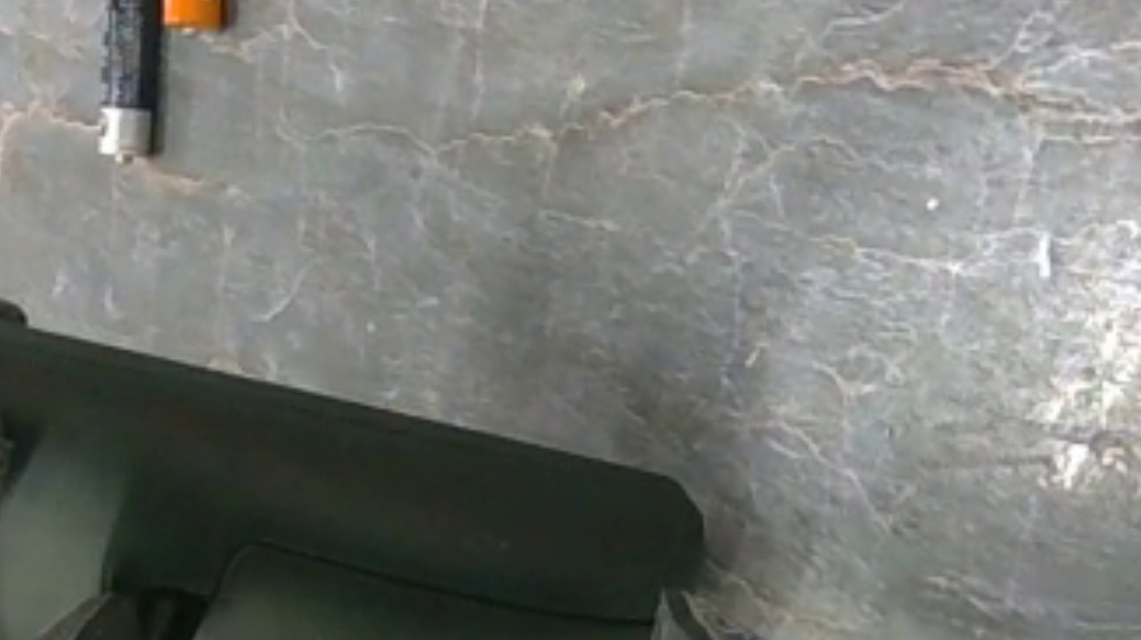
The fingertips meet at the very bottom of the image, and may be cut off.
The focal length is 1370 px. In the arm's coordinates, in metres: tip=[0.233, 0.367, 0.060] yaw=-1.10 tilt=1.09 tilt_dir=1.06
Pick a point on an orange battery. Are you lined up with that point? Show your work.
Orange battery: pixel (194, 1)
Where the gripper would land, going straight down: (451, 617)
Offset right in the picture ≈ -0.093 m
Offset up in the picture ≈ 0.095 m
Picture right, in the arm's axes = (cos(yaw), sin(yaw)) = (cos(-1.10), sin(-1.10)) = (0.454, -0.891)
Picture up, in the arm's axes = (-sin(yaw), cos(yaw)) = (0.891, 0.454)
Move = offset right × picture right + offset up × picture up = -0.093 × (0.454, -0.891) + 0.095 × (0.891, 0.454) = (0.042, 0.126) m
Target = tip + move = (0.233, 0.367) + (0.042, 0.126) = (0.275, 0.493) m
Length of the move = √(0.042² + 0.126²) = 0.133 m
Lined up (within 0.02 m)? 0.133 ≥ 0.02, so no
